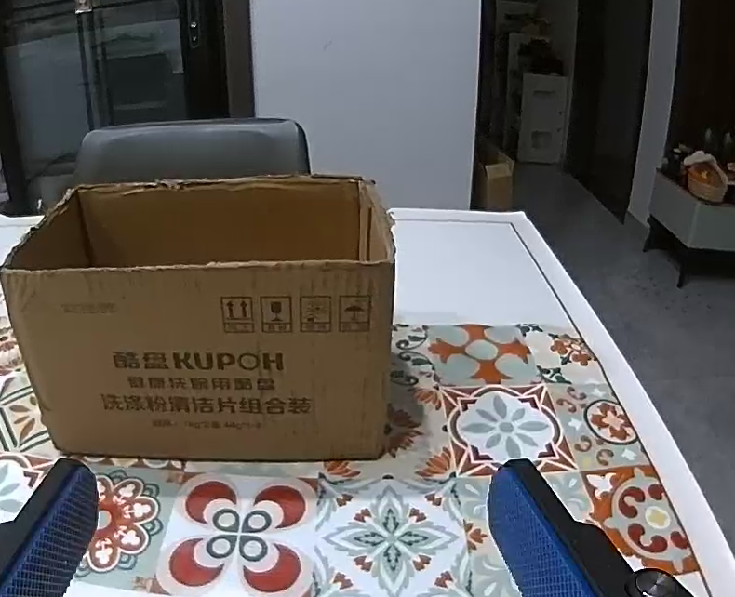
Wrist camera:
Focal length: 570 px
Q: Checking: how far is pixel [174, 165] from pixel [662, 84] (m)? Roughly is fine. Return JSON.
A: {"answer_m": 2.4}
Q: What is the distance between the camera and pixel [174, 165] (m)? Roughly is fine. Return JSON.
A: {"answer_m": 0.8}
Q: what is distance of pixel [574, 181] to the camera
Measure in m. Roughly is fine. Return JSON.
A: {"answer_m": 3.3}
